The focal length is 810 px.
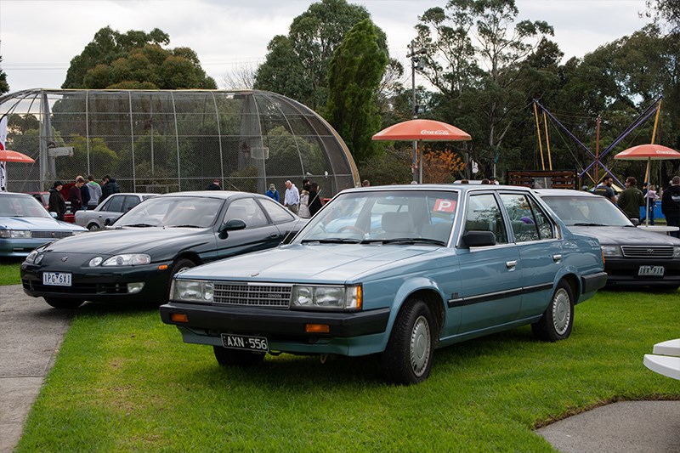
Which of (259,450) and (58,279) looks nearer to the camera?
(259,450)

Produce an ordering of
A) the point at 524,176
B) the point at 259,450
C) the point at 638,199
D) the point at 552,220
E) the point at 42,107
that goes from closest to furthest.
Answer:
the point at 259,450 < the point at 552,220 < the point at 638,199 < the point at 524,176 < the point at 42,107

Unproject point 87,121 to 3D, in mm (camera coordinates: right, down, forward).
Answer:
(-9361, -3915, 30266)

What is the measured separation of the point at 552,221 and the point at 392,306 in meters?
3.04

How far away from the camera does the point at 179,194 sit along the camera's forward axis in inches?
436

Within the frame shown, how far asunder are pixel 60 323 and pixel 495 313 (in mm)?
4851

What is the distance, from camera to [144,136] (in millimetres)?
30531

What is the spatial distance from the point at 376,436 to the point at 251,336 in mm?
1319

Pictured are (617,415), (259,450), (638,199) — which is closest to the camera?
(259,450)

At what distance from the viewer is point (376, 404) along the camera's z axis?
534 centimetres

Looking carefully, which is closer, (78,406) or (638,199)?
(78,406)

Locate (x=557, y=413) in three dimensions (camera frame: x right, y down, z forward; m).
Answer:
(1.40, 1.21, 5.26)

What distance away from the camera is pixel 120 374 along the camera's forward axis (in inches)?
251

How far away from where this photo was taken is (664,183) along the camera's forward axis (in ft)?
175

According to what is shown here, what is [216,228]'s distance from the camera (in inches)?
404

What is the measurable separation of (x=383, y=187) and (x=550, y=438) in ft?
9.77

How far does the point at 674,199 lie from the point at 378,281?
14465 mm

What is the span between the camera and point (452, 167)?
5969 cm

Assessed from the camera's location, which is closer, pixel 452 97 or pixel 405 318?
pixel 405 318

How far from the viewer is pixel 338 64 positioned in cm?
4625

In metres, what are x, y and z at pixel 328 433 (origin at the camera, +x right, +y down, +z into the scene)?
(-0.07, 1.21, 4.77)

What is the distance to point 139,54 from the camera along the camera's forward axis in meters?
55.6

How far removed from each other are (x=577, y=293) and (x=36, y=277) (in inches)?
230
